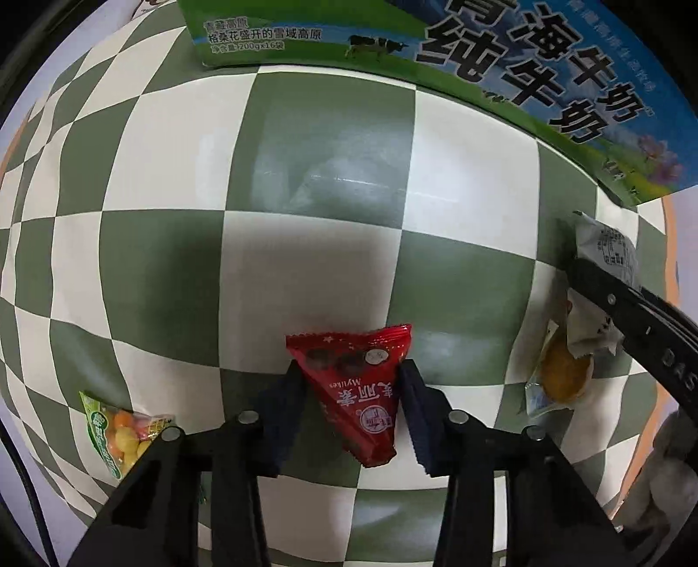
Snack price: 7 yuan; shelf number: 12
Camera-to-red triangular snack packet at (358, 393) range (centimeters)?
Depth: 9.6 centimetres.
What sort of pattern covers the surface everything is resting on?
A checkerboard of squares
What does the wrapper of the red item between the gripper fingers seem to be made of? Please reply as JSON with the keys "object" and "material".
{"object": "red wrapper", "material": "thin plastic film"}
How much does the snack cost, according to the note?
7 yuan
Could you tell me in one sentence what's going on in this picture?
A black robotic gripper is positioned around a small red packet on a checkered surface, with other small packets and a large printed carton nearby.
